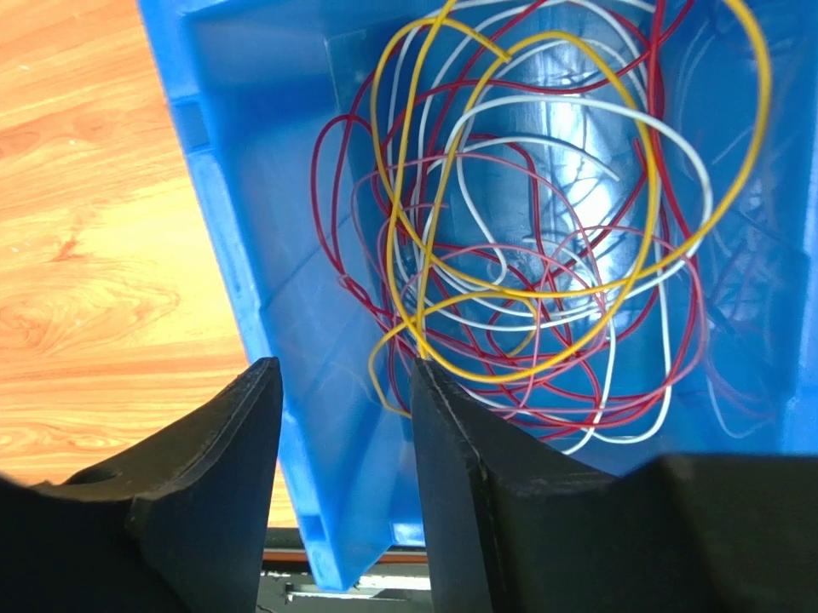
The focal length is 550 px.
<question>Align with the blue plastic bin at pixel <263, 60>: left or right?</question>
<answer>Left, that's it.</answer>
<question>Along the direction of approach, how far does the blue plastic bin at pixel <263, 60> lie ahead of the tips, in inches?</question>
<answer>The blue plastic bin at pixel <263, 60>: 3.1 inches.</answer>
